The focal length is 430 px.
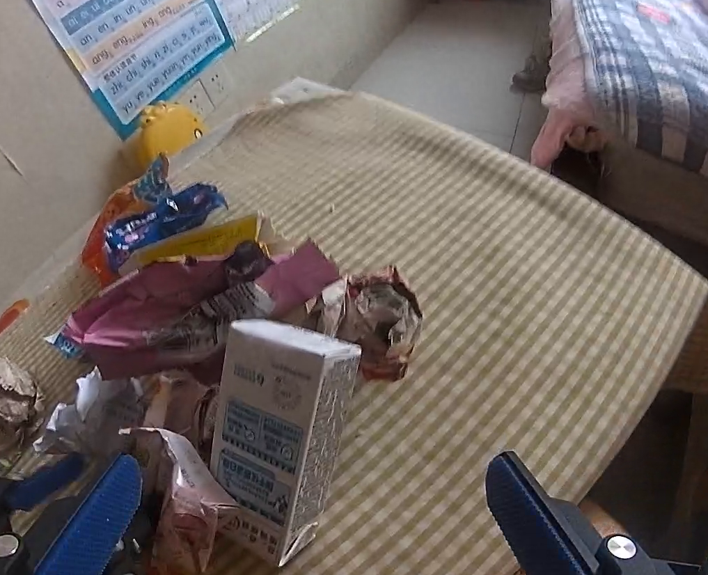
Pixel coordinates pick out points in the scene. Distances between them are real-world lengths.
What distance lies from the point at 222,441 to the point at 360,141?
0.321m

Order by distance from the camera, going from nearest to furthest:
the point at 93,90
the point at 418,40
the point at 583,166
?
1. the point at 583,166
2. the point at 93,90
3. the point at 418,40

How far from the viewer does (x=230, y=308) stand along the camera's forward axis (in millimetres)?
220

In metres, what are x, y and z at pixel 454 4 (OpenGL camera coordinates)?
(0.564, 1.526, -1.886)

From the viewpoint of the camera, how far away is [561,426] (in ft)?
0.703

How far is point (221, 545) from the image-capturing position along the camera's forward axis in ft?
0.682

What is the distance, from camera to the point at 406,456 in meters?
0.225

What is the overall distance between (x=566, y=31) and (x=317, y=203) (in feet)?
1.783

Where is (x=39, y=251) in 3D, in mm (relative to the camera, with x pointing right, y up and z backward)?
(-536, 79, -592)

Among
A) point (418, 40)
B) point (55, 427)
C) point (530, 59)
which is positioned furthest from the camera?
point (418, 40)

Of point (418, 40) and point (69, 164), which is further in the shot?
point (418, 40)

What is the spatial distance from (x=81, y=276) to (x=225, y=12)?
2.597 ft

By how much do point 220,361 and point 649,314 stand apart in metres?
0.277

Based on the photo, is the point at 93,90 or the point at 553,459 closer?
the point at 553,459

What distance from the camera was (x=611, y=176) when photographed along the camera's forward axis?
0.405 meters

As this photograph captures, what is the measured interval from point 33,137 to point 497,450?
0.767 meters

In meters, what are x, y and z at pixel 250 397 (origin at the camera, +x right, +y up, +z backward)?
(-0.045, -0.048, -0.180)

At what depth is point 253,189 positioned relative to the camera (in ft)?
1.317

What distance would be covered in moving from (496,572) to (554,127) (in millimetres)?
420

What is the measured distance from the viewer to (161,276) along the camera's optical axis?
210mm

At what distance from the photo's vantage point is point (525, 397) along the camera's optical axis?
0.230 metres

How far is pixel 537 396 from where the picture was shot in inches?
9.00

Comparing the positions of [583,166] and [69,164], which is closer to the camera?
[583,166]
